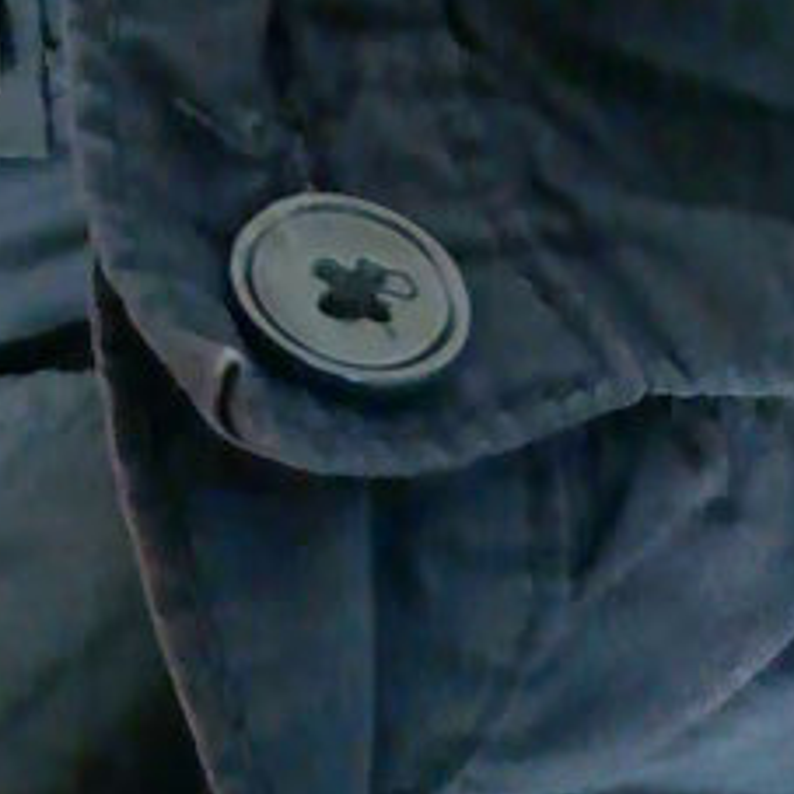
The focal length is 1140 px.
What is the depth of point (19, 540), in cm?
17.1
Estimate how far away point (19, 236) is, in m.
0.159
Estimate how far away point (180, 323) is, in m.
0.140
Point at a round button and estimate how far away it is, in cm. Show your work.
Location: (351, 292)
Opposite edges: (239, 236), (458, 345)
Size in pixels = √((458 - 239)² + (345 - 236)²) = 245 px
True size ≈ 3.2 cm
Distance = focal length × true size / size in pixels = 1140 × 3.2 / 245 = 14.9 cm
